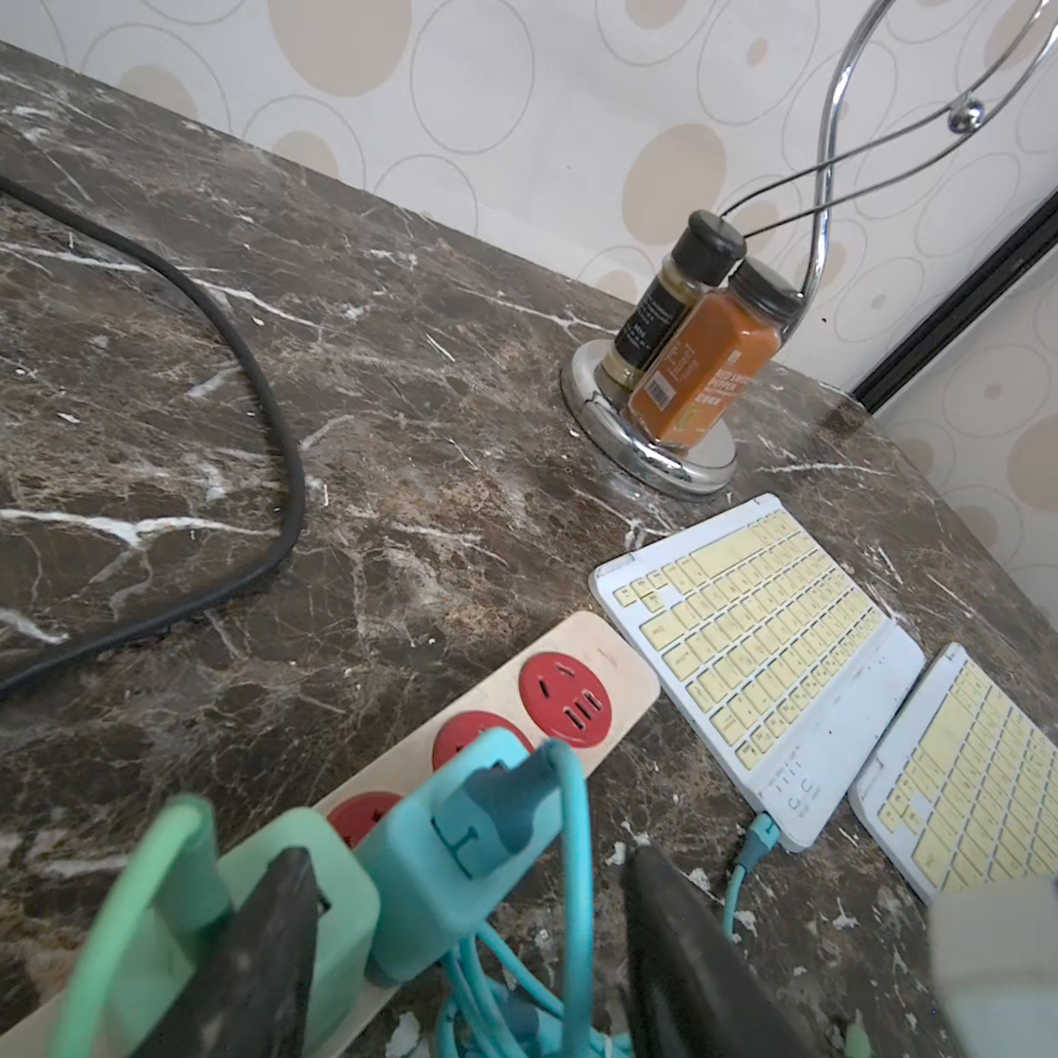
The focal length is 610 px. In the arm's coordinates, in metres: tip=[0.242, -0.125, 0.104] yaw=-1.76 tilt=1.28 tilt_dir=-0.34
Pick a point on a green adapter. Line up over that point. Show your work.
Green adapter: pixel (344, 897)
Going straight down, the gripper lands at: (382, 940)
Offset right in the picture ~ -0.013 m
Offset up in the picture ~ 0.003 m
Picture right, in the arm's axes = (cos(yaw), sin(yaw)) = (cos(-1.76), sin(-1.76)) = (-0.188, -0.982)
Picture up, in the arm's axes = (-sin(yaw), cos(yaw)) = (0.982, -0.188)
Move = offset right * picture right + offset up * picture up = -0.013 * (-0.188, -0.982) + 0.003 * (0.982, -0.188) = (0.005, 0.012) m
Goal = tip + move = (0.242, -0.125) + (0.005, 0.012) = (0.247, -0.113) m
Length of the move = sqrt(0.005**2 + 0.012**2) = 0.013 m
Lined up before moving (within 0.02 m)? 0.013 < 0.02, so yes
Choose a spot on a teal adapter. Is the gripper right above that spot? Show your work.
Teal adapter: pixel (448, 841)
Going straight down, the gripper lands at: (382, 940)
Offset right in the picture ~ 0.008 m
Offset up in the picture ~ 0.014 m
Picture right, in the arm's axes = (cos(yaw), sin(yaw)) = (cos(-1.76), sin(-1.76)) = (-0.188, -0.982)
Picture up, in the arm's axes = (-sin(yaw), cos(yaw)) = (0.982, -0.188)
Move = offset right * picture right + offset up * picture up = 0.008 * (-0.188, -0.982) + 0.014 * (0.982, -0.188) = (0.012, -0.010) m
Goal = tip + move = (0.242, -0.125) + (0.012, -0.010) = (0.254, -0.135) m
Length of the move = sqrt(0.012**2 + (-0.010)**2) = 0.016 m
Lined up (within 0.02 m)? 0.016 < 0.02, so yes
